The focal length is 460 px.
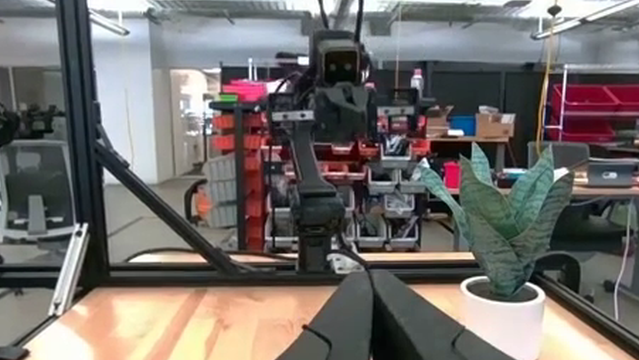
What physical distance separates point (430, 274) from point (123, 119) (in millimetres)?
4746

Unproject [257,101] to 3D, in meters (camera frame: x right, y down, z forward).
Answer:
(-0.332, -0.416, 2.473)

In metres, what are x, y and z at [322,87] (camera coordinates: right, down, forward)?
(0.004, -0.113, 0.568)

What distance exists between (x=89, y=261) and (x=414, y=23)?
4562 mm

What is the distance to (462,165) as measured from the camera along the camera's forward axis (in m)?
0.471

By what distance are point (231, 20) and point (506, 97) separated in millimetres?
2956

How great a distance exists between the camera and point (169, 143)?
5.035 metres

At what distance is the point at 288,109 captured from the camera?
1.772 feet

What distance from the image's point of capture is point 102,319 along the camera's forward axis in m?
0.610

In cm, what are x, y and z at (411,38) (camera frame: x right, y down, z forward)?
(93.9, -142.9, 474.2)

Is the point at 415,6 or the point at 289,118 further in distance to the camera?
the point at 415,6

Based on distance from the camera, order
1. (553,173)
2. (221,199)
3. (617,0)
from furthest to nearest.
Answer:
(617,0), (221,199), (553,173)

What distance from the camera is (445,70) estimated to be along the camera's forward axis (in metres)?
3.728

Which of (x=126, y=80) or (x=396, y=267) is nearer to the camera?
(x=396, y=267)

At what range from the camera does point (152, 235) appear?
3.505 m

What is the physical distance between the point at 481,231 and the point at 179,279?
1.607 feet

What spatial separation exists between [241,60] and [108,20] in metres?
1.392

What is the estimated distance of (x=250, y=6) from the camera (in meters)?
4.911

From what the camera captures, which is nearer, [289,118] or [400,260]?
[289,118]

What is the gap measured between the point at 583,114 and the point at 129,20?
4.398m

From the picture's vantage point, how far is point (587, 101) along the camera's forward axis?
3624 mm

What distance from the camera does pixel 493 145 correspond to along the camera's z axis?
3592mm

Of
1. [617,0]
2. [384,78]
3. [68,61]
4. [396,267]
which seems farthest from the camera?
[617,0]
